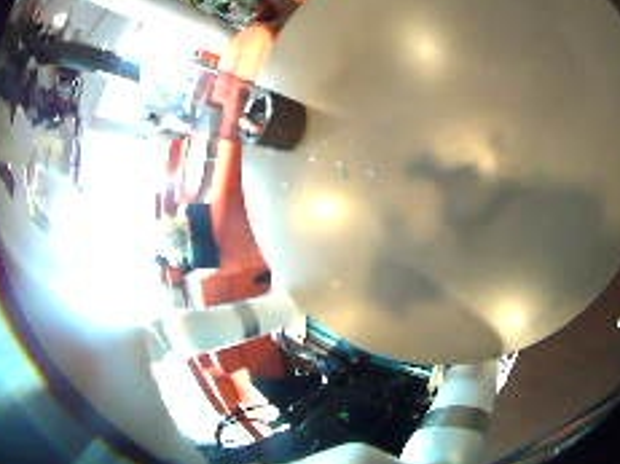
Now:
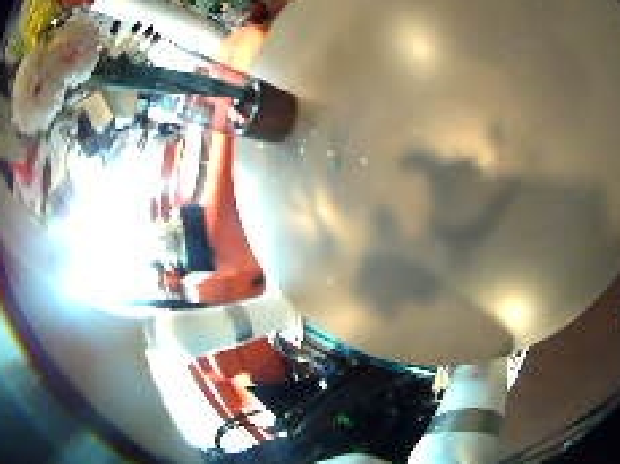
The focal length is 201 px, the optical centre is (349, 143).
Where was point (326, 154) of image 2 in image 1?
[334, 163]
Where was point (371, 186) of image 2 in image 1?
[377, 197]
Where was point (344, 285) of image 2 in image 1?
[349, 288]
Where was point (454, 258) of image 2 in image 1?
[451, 267]
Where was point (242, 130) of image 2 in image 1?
[254, 138]
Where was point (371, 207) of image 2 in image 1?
[376, 214]
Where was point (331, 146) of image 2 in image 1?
[340, 155]
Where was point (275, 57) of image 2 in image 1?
[285, 66]
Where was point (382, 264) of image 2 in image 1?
[385, 269]
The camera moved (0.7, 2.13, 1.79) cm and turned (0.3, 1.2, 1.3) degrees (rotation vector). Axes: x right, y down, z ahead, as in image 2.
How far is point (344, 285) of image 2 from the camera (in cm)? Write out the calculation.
Match in image 1: (349, 288)
Lens distortion: too large to triangulate
Depth by eye: about 25.9 cm
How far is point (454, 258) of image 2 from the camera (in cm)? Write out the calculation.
Match in image 1: (451, 267)
Lens distortion: too large to triangulate
Depth by eye: about 19.0 cm
